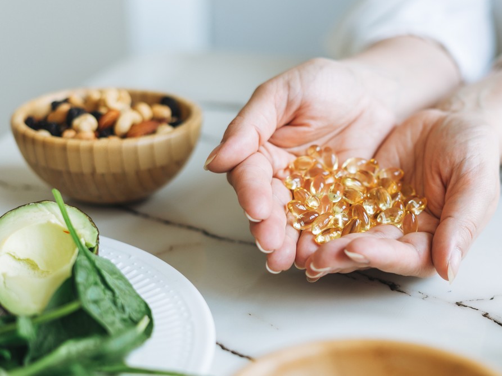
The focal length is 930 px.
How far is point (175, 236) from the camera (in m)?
0.647
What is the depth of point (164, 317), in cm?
51.7
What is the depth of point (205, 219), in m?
0.676
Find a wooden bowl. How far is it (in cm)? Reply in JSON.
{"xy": [107, 156], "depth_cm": 62.7}
